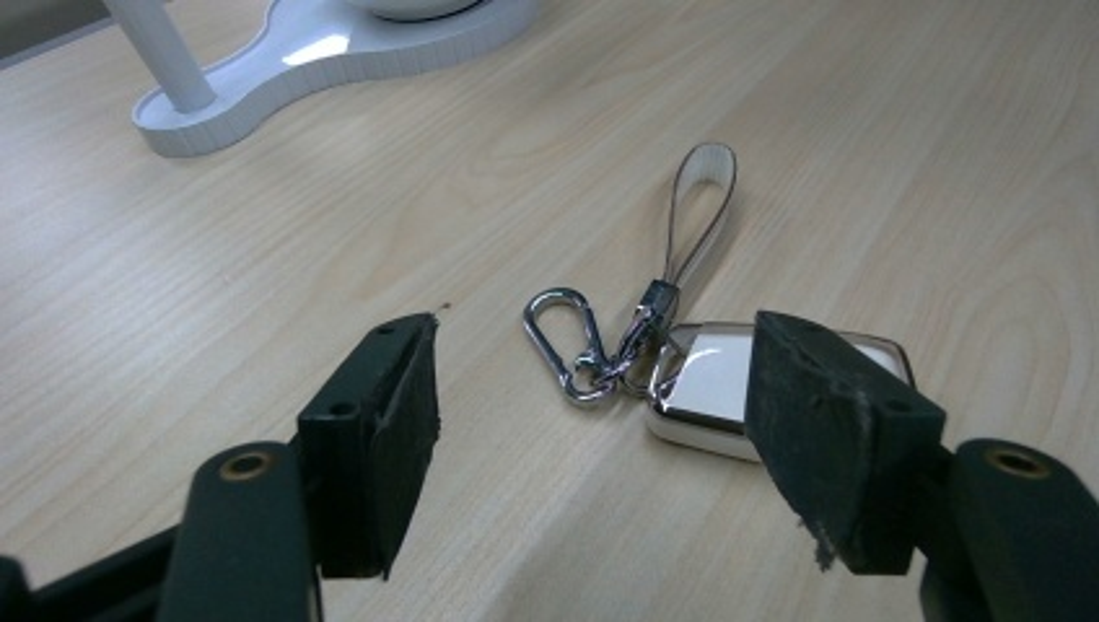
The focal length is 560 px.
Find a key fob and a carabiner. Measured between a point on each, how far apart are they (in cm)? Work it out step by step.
Key fob: at (703, 358), depth: about 15.8 cm
Carabiner: at (592, 364), depth: about 16.9 cm
Gap across the image: about 3.1 cm
Depth gap = 16.9 - 15.8 = 1.1 cm
Straight-line distance = sqrt(gap across the image^2 + depth gap^2) = sqrt(3.1^2 + 1.1^2) = 3.3 cm
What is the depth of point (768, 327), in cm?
9.5
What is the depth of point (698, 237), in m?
0.205
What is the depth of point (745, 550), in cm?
13.5
